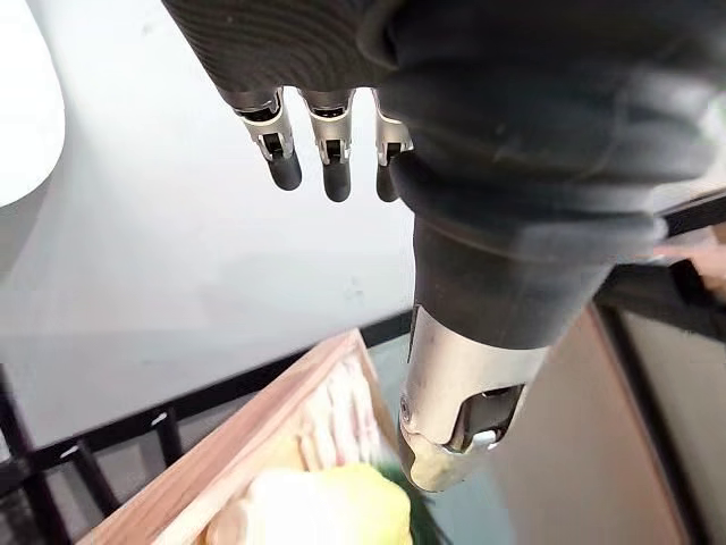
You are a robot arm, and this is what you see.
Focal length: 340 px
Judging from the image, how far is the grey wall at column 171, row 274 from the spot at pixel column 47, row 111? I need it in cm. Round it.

around 29 centimetres

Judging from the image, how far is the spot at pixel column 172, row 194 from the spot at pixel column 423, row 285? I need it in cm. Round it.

around 64 centimetres

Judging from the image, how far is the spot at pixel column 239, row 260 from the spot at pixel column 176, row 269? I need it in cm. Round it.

around 11 centimetres

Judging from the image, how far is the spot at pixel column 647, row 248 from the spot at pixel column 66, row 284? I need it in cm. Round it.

around 77 centimetres

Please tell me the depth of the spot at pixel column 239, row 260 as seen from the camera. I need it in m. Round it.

around 0.58 metres

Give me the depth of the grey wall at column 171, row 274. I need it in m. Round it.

around 0.58 metres

